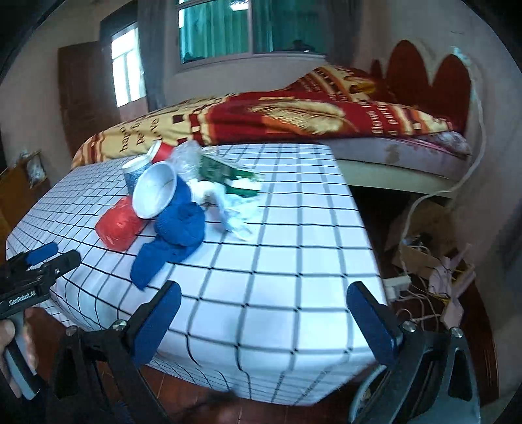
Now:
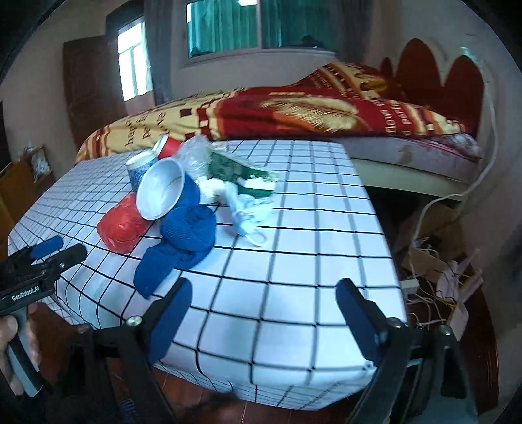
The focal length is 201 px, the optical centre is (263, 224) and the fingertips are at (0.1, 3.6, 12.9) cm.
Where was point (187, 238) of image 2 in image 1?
[179, 234]
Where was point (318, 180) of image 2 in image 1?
[303, 179]
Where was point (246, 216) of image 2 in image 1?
[232, 213]
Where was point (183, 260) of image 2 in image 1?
[175, 255]
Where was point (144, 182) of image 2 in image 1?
[139, 185]
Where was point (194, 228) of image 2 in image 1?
[185, 224]
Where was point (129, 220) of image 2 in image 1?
[126, 219]
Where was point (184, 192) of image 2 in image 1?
[177, 193]
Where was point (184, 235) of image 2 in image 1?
[176, 231]
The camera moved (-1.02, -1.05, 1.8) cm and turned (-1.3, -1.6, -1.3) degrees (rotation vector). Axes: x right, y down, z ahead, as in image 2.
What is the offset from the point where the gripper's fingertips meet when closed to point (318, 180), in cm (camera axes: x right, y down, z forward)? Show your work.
In image 1: (303, 179)
Lens distortion: small
Without the rotation = (303, 179) rotated by (1.3, 1.6, 1.3) degrees = (310, 175)
Parallax in x = 310 - 318 = -8 px, too small to triangulate
Estimated depth: about 32.0 cm
Right of the camera: about 9.1 cm
Down from the camera: about -7.5 cm
From the fingertips = (right, down, depth) - fingertips = (9.1, -7.5, 32.0) - (0.1, 3.6, 12.9) = (9.0, -11.1, 19.1) cm
Would closing now pinch that exact spot? no
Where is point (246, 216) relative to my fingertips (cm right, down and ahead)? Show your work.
In image 1: (232, 213)
Lens distortion: small
Without the rotation = (232, 213) rotated by (1.3, 1.6, 1.3) degrees = (238, 208)
Parallax in x = 238 - 246 = -8 px, too small to triangulate
Estimated depth: about 21.0 cm
Right of the camera = (x - centre x) * depth / focal length = (246 - 263) * 21.0 / 201 = -1.8 cm
Down from the camera = (y - centre y) * depth / focal length = (216 - 224) * 21.0 / 201 = -0.8 cm
From the fingertips = (right, down, depth) - fingertips = (-1.8, -0.8, 21.0) - (0.1, 3.6, 12.9) = (-1.9, -4.4, 8.1) cm
Would closing now pinch that exact spot? no
